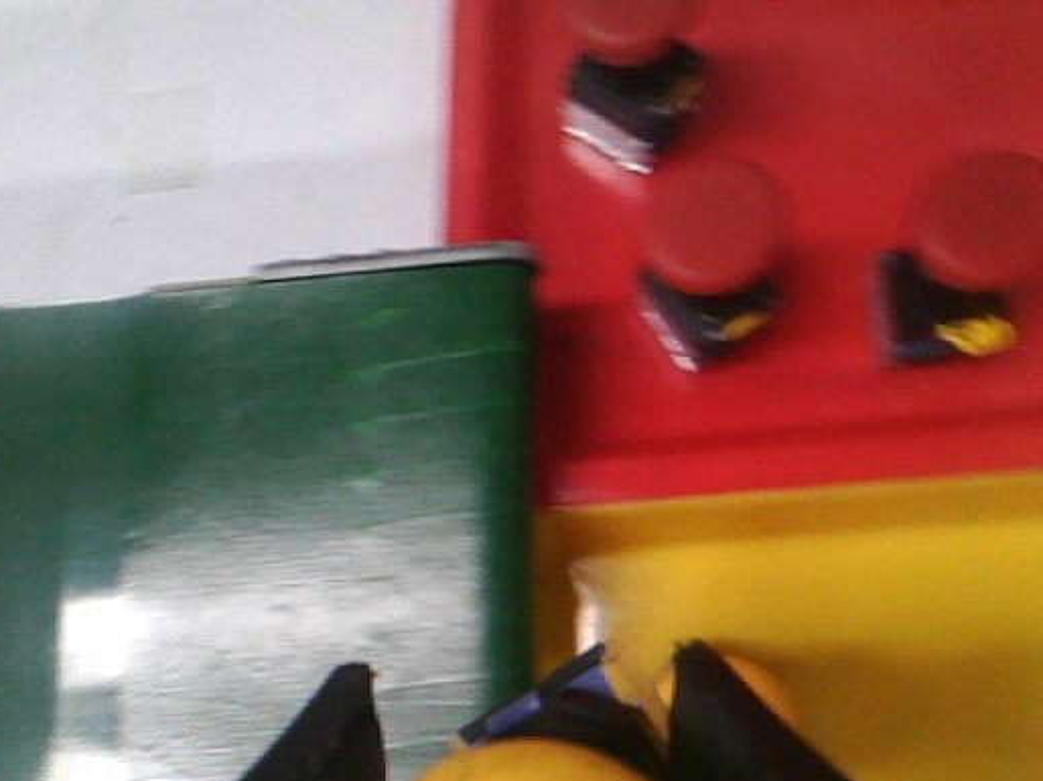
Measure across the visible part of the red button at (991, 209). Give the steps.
Real span ≈ 3.4 cm
Opposite edges: (991, 151), (991, 289)
Span in the image = 289 - 151 = 138 px
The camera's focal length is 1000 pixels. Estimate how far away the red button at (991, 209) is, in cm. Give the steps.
Distance = focal length · real span / span in the image = 1000 · 3.4 / 138 = 24.6 cm
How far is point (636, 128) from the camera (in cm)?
31.9
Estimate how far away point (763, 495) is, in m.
0.293
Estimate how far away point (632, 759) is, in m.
0.104
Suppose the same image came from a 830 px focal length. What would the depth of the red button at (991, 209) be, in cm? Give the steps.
Distance = focal length · real span / span in the image = 830 · 3.4 / 138 = 20.4 cm
